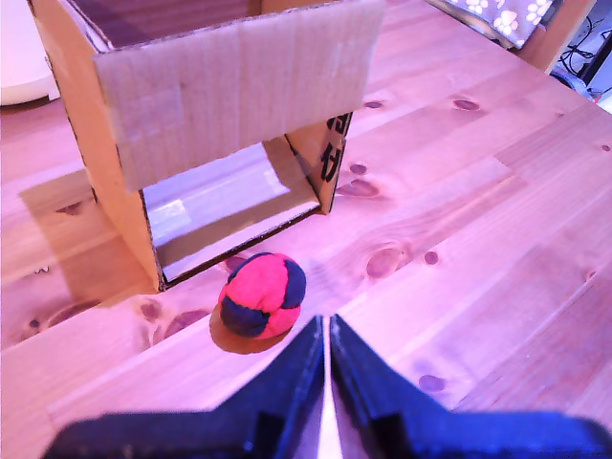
Relative to the camera, what is the 3D location of the dice tower? Give three values in m along the axes x right, y down, z forward.
=> (-0.034, -0.072, 0.212)
Measured from the camera, what are the coordinates of the footbag along x right, y down, z forward? Please use m.
=> (-0.027, 0.037, 0.258)
